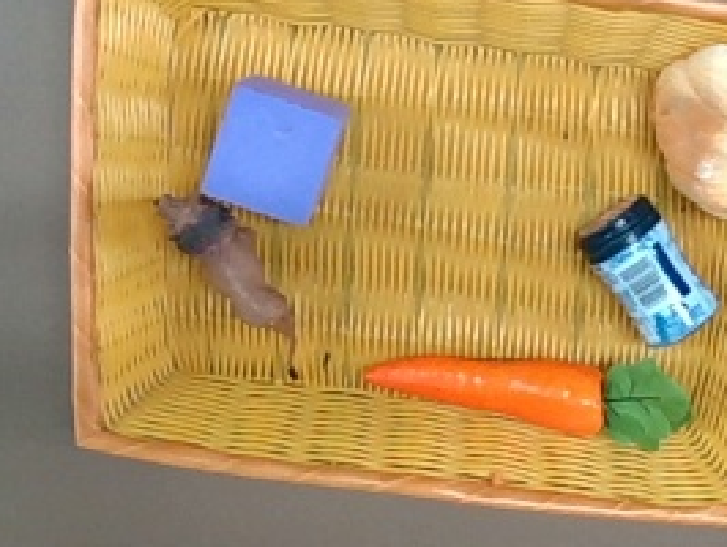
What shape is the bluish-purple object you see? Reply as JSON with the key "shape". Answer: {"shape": "cube"}
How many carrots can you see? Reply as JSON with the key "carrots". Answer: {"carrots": 1}
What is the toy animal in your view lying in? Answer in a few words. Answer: A yellow woven basket
From the camera, how far is the yellow tray at (127, 209) (mm)? A rough figure will do. Answer: 612 millimetres
Would you say the spot at pixel (558, 157) lies more than 860 millimetres from where the camera is? Answer: no
How far away from the viewer does the spot at pixel (485, 91) sit (mm)? A rough figure will do. Answer: 608 millimetres
Estimate the distance between the camera and the spot at pixel (334, 99). Measure in mm. A rough figure will do. Answer: 613 millimetres
